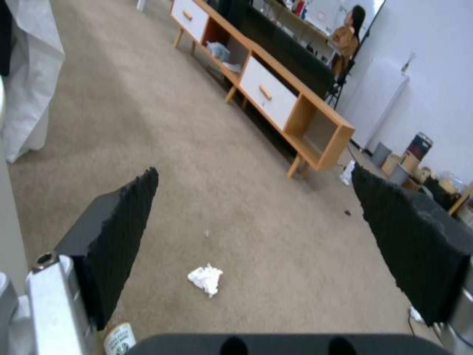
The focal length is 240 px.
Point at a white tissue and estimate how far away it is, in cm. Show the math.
Location: (204, 277)
Endpoints: (197, 268), (217, 285)
Size in pixels = sqrt((217 - 197)**2 + (285 - 268)**2) = 26 px
Physical size ~ 7.2 cm
Depth = focal length * physical size / size in pixels = 240 * 7.2 / 26 = 66.5 cm
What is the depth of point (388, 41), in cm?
360.0
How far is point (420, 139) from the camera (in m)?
3.046
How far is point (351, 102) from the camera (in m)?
3.882
